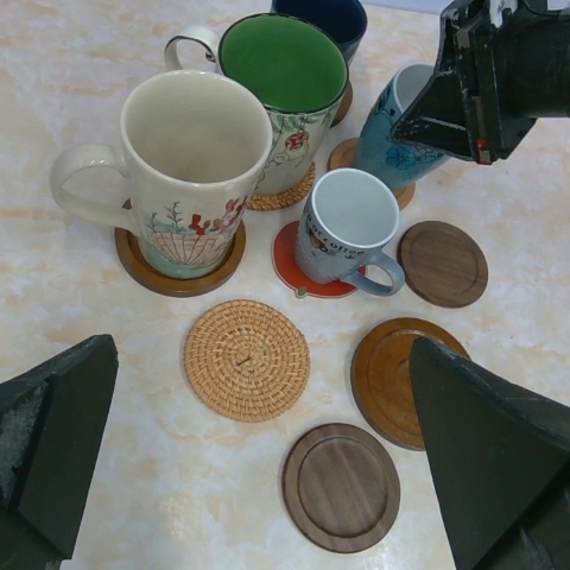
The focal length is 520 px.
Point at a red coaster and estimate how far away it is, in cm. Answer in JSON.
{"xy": [287, 261], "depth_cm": 45.0}
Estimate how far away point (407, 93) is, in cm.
42.3
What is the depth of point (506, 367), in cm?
45.1
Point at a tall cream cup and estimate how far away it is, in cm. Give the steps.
Location: (192, 154)
Edge pixels: (126, 231), (229, 78)
Span in pixels = sqrt((229 - 126)^2 + (231 - 78)^2) = 184 px
Actual span: about 12.9 cm
Depth = focal length * actual span / span in pixels = 520 * 12.9 / 184 = 36.5 cm
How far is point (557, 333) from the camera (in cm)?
47.6
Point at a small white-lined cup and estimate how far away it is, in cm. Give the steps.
Location: (347, 220)
Edge pixels: (345, 283), (368, 174)
Span in pixels = sqrt((368 - 345)^2 + (283 - 174)^2) = 111 px
Actual span: about 9.0 cm
Depth = focal length * actual span / span in pixels = 520 * 9.0 / 111 = 42.2 cm
